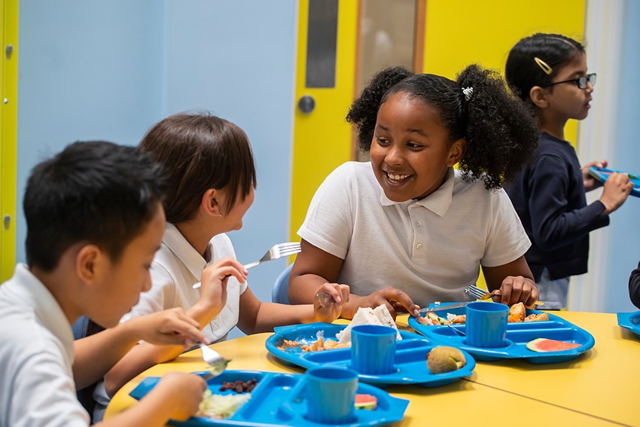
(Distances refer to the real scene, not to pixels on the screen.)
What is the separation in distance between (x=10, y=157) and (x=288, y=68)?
1.47 meters

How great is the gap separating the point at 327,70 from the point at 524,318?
2441mm

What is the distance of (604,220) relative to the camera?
245cm

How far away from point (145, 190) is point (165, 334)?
0.28 m

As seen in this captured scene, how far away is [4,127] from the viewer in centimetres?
293

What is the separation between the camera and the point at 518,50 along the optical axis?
8.65ft

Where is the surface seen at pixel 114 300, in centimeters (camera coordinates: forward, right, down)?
(92, -27, 12)

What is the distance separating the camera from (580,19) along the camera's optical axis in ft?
11.9

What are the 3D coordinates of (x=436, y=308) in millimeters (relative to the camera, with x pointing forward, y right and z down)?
(1554, 262, 213)

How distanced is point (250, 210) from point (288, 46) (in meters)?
0.90

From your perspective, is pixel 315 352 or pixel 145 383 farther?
pixel 315 352

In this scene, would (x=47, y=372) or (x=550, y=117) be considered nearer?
(x=47, y=372)

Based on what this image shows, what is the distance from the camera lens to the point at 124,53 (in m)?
3.42

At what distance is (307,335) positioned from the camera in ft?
4.60

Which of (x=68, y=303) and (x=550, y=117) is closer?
(x=68, y=303)

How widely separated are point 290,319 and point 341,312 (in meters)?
0.12

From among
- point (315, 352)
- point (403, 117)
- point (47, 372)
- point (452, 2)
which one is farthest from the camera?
point (452, 2)

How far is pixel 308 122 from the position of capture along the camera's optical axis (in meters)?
3.77

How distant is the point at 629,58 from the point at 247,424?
343 centimetres

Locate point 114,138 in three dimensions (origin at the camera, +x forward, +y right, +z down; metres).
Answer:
(3.42, -1.02, -0.37)

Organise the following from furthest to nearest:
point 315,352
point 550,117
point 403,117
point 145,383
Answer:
point 550,117, point 403,117, point 315,352, point 145,383

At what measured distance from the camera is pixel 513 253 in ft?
6.20

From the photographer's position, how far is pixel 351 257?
1.86 m
